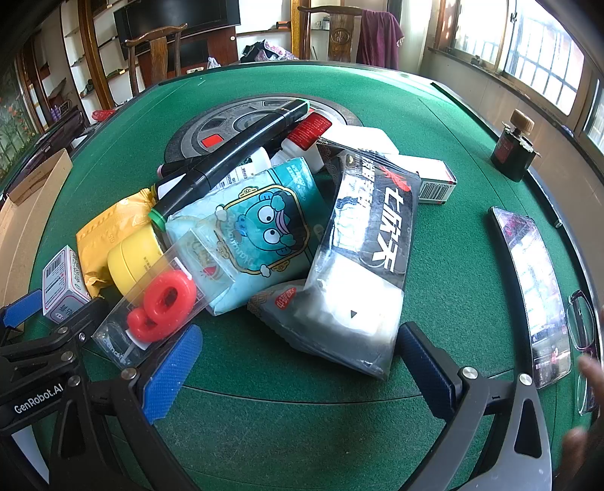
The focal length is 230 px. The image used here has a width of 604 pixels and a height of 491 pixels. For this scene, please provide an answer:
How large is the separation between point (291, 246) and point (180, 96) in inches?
18.36

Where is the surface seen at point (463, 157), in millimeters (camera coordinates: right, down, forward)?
(201, -121, 215)

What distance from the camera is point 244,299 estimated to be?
0.11 m

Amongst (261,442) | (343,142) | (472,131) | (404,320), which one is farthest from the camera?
(472,131)

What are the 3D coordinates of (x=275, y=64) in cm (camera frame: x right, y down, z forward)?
(-6.5, -50.1, 45.2)

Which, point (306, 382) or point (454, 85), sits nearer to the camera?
point (306, 382)

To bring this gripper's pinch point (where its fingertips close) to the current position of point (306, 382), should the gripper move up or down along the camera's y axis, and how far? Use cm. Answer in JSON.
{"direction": "down", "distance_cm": 2.4}

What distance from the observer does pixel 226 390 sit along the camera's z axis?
97mm

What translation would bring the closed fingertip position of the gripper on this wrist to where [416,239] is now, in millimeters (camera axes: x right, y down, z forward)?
(79, -48, 17)

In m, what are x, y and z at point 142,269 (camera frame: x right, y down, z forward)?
(-0.079, 0.007, 0.097)

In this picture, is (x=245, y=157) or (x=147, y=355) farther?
(x=245, y=157)

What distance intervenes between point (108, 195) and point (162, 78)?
1065 millimetres

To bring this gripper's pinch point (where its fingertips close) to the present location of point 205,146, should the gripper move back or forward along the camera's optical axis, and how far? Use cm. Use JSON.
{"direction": "forward", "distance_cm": 8.2}

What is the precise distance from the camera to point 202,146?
21.2 centimetres

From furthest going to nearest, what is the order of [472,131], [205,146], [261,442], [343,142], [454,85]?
[454,85] > [472,131] > [205,146] > [343,142] > [261,442]

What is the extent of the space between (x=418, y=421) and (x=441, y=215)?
14.8 cm

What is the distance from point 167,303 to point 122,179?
8.01 inches

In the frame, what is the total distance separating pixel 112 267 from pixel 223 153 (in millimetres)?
94

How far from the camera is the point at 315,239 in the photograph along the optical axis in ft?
0.37

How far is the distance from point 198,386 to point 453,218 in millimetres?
211

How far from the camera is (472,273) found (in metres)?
0.13

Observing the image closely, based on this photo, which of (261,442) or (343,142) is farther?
(343,142)

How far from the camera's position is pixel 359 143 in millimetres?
168

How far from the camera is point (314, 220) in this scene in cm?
11.3

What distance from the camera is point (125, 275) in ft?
0.31

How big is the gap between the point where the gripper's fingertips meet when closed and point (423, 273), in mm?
81

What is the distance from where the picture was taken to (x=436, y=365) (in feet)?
0.23
